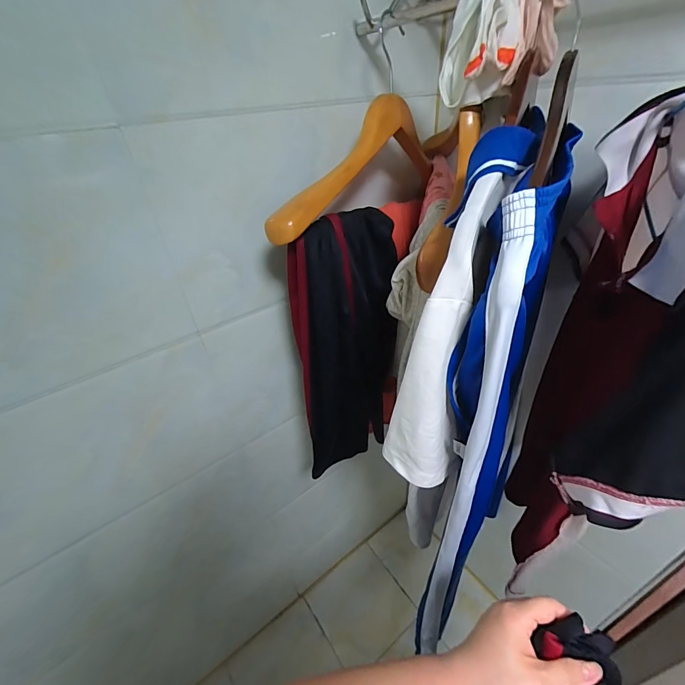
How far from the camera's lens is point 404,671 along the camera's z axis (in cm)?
30.8

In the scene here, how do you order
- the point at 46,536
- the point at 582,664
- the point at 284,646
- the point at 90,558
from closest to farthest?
the point at 582,664 → the point at 46,536 → the point at 90,558 → the point at 284,646

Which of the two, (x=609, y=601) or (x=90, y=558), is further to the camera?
(x=609, y=601)

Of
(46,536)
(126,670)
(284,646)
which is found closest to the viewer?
(46,536)

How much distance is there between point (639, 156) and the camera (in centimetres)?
36.6

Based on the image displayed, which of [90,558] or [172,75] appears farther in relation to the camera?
[90,558]

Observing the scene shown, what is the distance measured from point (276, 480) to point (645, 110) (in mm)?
913

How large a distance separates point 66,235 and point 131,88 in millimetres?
221

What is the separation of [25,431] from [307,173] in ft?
1.85

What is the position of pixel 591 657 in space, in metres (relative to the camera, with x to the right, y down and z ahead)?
(0.210, 0.265, 0.291)

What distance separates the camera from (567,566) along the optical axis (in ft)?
2.89

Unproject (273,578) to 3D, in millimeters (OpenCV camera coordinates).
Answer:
(-213, 727, 1065)

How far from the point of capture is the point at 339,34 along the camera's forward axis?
19.83 inches

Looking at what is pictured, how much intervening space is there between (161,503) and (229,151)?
24.98 inches

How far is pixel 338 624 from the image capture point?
1172 millimetres

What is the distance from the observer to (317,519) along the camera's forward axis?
1.06 m

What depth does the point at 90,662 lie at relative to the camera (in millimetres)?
730

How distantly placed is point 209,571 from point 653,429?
3.147ft

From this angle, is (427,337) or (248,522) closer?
(427,337)

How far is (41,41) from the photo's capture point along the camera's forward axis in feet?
1.05

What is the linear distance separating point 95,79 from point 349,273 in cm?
36.6

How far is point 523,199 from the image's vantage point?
256mm

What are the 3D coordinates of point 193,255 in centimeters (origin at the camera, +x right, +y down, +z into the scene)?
(-22.1, -12.9, 51.2)
